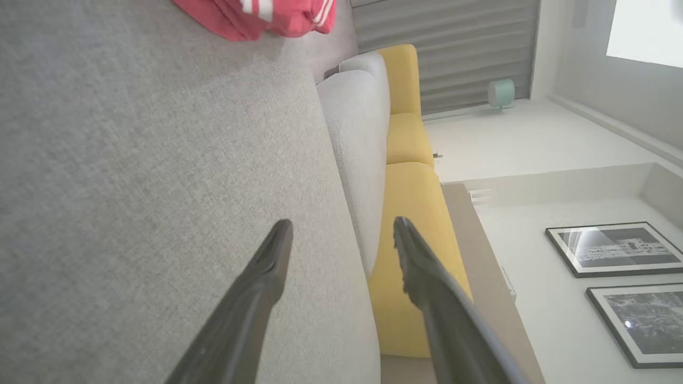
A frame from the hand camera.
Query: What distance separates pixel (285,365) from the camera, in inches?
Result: Estimated at 8.3 in.
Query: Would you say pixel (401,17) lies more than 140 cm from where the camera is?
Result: yes
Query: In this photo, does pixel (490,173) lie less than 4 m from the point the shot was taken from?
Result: yes
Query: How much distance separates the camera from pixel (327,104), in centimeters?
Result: I'd say 78.7 cm.
